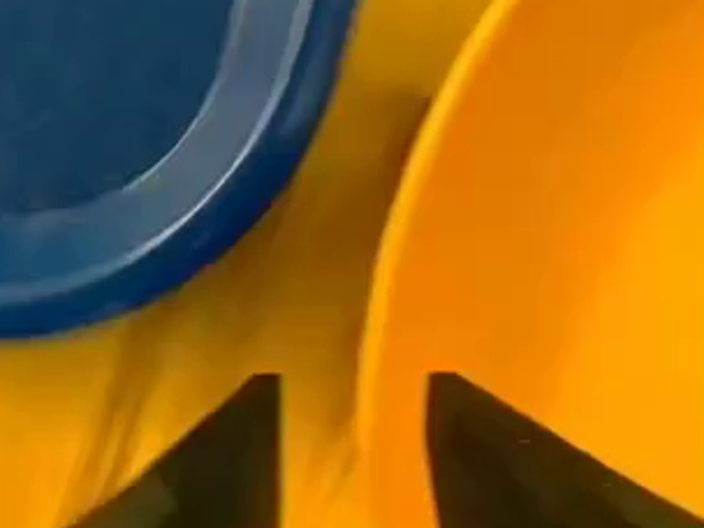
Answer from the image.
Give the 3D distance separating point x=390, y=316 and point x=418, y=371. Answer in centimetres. 1.5 centimetres
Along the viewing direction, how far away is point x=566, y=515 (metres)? 0.067 metres
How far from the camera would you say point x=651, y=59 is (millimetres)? 167 millimetres
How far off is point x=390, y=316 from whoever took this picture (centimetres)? 13.9 centimetres
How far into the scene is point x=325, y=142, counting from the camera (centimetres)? 16.4 centimetres
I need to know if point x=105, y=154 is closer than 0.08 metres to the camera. nope
